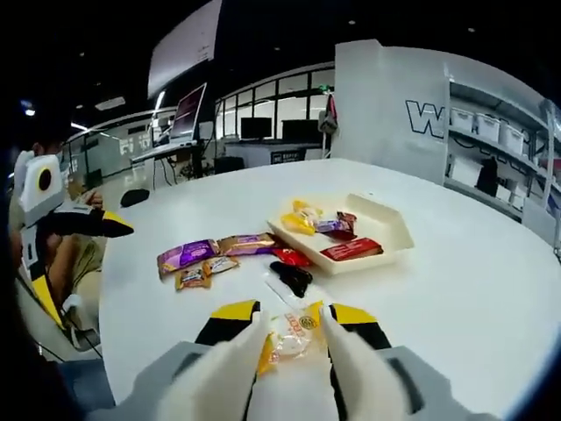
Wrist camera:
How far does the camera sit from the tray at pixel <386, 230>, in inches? That's 11.2 in.
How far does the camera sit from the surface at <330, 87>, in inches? That's 112.7 in.
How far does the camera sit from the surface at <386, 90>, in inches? That's 72.5 in.
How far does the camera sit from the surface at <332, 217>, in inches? That's 12.4 in.
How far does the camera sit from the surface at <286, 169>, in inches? That's 27.9 in.
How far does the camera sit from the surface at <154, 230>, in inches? That's 10.6 in.
